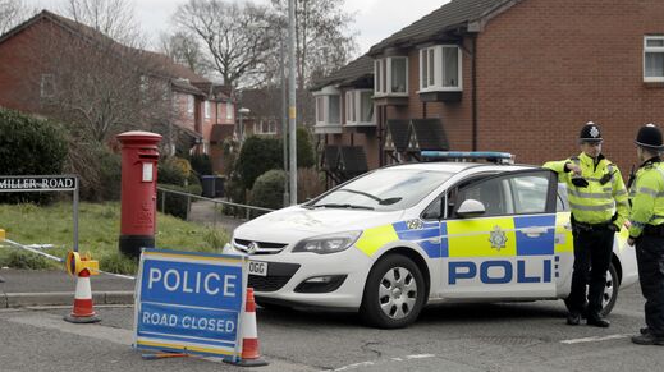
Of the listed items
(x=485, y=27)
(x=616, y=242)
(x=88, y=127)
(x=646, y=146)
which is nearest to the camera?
(x=646, y=146)

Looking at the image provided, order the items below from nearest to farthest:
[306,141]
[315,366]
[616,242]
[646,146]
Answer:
1. [315,366]
2. [646,146]
3. [616,242]
4. [306,141]

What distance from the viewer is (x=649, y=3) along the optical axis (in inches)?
1143

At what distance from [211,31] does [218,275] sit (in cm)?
7286

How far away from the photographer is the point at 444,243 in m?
10.0

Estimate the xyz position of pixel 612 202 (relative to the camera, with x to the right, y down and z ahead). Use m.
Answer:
(2.64, 0.16, 10.20)

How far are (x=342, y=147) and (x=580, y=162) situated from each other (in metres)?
30.2

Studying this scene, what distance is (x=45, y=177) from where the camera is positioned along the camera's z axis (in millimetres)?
12588

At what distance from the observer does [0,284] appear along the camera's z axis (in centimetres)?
1151

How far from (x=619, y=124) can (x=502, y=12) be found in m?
4.43

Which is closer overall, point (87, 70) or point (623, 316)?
point (623, 316)

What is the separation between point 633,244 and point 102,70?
111ft

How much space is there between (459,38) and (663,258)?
66.5ft

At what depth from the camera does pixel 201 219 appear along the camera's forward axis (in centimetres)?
3160

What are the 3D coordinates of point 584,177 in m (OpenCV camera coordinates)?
(2.39, -0.09, 10.23)

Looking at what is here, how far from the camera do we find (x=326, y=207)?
1068 cm

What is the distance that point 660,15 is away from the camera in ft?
95.6

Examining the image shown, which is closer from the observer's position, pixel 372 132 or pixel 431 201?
pixel 431 201

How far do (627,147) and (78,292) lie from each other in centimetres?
2218

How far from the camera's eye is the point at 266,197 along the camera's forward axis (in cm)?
3997

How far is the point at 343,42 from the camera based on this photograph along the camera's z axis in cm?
5887

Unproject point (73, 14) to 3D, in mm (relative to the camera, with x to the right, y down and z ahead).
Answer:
(-11798, -7826, 48761)

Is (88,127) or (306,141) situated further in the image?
(306,141)
